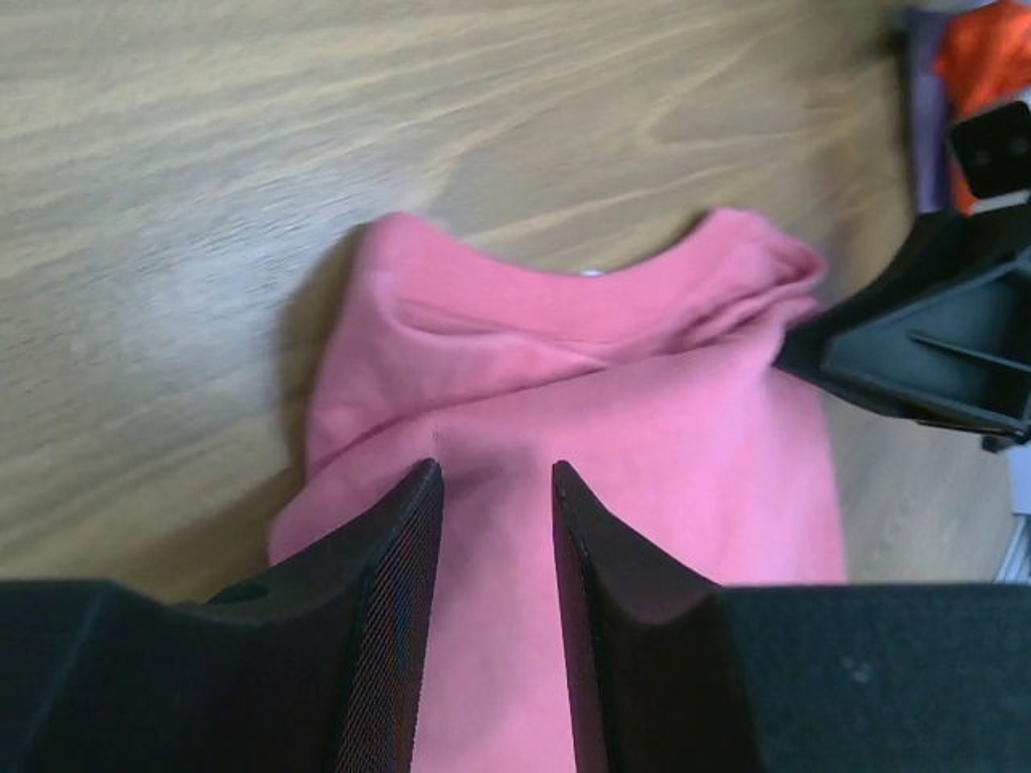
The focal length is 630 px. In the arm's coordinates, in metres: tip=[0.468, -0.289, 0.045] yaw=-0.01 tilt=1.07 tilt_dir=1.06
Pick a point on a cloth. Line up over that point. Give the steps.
Cloth: at (495, 369)
Where the gripper would land: (452, 468)
Gap right in the image ≈ 0.015 m
Gap up in the image ≈ 0.025 m
Image right, in the arm's axes = (cos(yaw), sin(yaw)) = (cos(-0.01), sin(-0.01)) = (1.000, -0.010)
Image up, in the arm's axes = (-sin(yaw), cos(yaw)) = (0.010, 1.000)
Move = gap right * image right + gap up * image up = 0.015 * (1.000, -0.010) + 0.025 * (0.010, 1.000) = (0.015, 0.025) m
Goal = tip + move = (0.468, -0.289) + (0.015, 0.025) = (0.483, -0.264) m
Length of the move = sqrt(0.015^2 + 0.025^2) = 0.029 m
Lined up already (within 0.02 m)? 0.029 >= 0.02, so no
